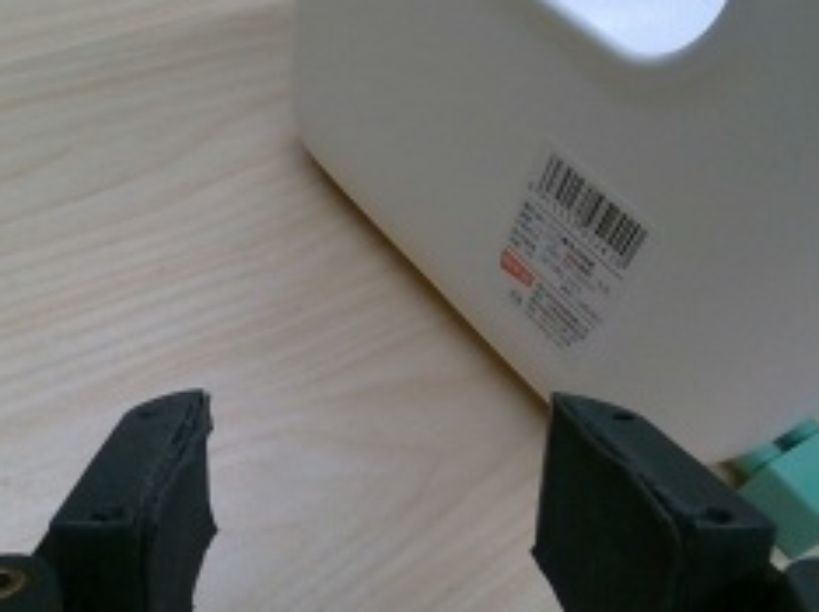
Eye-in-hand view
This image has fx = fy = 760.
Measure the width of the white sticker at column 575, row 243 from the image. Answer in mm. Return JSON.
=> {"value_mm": 27}
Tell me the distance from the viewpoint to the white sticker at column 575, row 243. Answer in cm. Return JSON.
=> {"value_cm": 15}
